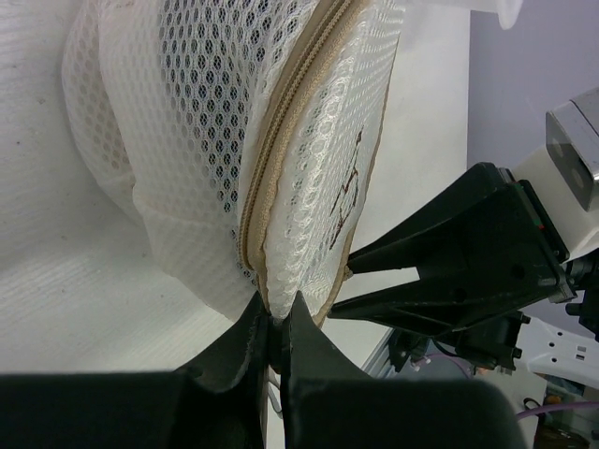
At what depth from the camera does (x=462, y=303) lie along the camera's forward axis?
199mm

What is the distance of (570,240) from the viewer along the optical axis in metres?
0.183

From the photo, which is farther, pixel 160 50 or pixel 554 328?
pixel 554 328

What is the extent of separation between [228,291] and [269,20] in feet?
0.309

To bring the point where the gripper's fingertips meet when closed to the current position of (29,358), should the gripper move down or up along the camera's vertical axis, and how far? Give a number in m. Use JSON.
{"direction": "down", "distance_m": 0.039}

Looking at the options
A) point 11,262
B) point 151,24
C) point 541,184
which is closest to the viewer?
point 151,24

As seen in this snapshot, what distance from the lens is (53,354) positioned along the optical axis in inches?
7.16

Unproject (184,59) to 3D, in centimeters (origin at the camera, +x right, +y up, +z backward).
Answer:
(-3.8, 5.3, -11.3)

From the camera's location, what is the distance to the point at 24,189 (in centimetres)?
16.0

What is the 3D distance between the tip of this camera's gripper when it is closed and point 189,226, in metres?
0.045

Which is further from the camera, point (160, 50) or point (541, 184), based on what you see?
point (541, 184)

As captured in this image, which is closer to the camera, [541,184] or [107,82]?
[107,82]

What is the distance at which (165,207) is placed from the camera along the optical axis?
0.464ft

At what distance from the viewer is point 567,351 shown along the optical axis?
447 millimetres

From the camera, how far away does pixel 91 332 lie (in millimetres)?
195

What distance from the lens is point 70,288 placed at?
0.182 meters

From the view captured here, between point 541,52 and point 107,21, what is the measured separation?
2.147 ft

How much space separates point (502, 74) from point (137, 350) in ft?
2.235

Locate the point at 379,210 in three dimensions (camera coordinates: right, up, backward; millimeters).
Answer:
(87, 21, -429)

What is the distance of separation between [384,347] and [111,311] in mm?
408

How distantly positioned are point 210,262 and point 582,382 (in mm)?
502

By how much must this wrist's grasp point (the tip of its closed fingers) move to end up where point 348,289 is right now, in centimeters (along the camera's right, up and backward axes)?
(5.6, -4.5, -26.1)

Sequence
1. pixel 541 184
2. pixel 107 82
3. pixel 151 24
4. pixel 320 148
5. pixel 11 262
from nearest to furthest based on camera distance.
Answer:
1. pixel 320 148
2. pixel 151 24
3. pixel 107 82
4. pixel 11 262
5. pixel 541 184

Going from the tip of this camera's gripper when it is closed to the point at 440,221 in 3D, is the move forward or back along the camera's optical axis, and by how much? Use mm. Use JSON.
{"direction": "forward", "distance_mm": 61}

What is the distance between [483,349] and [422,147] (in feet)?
0.936

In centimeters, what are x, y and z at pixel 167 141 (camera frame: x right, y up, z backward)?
(-4.9, 3.0, -12.8)

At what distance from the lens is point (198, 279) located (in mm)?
148
